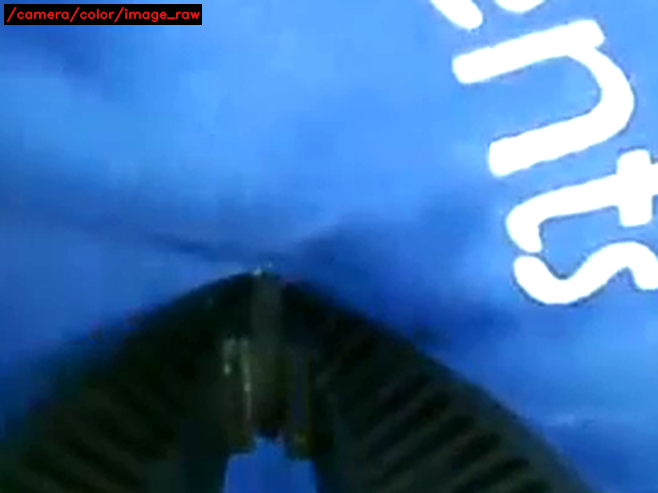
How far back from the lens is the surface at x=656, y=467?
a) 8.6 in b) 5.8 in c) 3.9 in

b)

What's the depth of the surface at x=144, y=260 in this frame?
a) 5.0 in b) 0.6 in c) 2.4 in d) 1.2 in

a)

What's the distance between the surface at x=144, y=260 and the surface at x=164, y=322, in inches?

0.4 in

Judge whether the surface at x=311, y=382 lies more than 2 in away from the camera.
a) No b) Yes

b)

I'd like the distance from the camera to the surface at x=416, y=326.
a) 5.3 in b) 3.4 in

a)

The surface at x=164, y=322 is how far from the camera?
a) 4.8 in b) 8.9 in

a)

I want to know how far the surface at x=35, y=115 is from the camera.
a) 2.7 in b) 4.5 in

b)

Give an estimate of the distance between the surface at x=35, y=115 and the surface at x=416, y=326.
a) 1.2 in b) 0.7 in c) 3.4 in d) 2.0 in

d)

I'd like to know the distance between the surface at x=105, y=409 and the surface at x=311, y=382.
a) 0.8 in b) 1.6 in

a)

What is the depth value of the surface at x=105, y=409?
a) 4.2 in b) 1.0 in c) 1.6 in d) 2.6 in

a)

